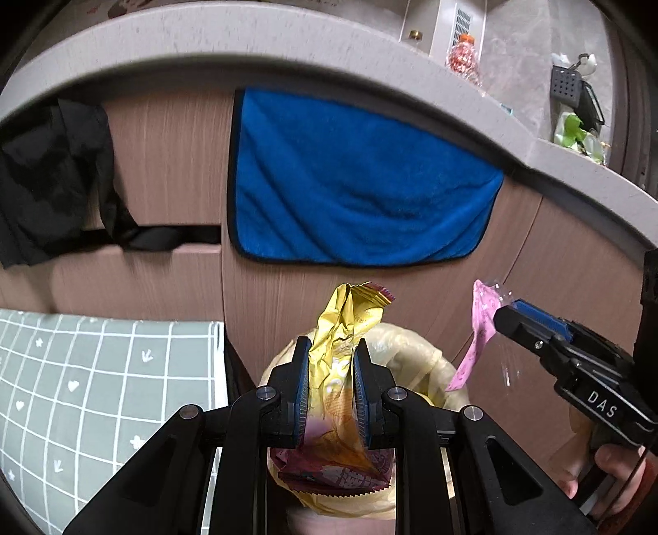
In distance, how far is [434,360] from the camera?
0.968 feet

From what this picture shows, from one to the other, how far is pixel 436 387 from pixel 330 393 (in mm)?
241

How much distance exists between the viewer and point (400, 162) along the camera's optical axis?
23.4 cm

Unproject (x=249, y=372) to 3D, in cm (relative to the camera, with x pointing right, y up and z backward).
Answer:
(-12.4, -14.5, -35.6)

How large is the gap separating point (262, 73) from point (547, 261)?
42.4 centimetres

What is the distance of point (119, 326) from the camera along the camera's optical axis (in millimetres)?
218

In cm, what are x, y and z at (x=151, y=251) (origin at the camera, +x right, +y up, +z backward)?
(-18.2, 2.7, -21.1)

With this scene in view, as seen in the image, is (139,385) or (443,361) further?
(443,361)

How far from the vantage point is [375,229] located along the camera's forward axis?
27.3cm

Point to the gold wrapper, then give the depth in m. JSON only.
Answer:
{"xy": [344, 329], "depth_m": 0.119}

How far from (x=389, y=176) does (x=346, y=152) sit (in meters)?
0.05

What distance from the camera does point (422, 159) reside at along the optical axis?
0.24 metres

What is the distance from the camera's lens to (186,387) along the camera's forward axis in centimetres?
20.0

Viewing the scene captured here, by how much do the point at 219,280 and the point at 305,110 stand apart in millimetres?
193

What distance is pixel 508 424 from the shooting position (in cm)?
30.1

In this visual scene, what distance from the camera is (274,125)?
180 millimetres

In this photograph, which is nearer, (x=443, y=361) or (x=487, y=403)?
(x=443, y=361)

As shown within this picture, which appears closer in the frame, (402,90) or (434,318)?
(402,90)
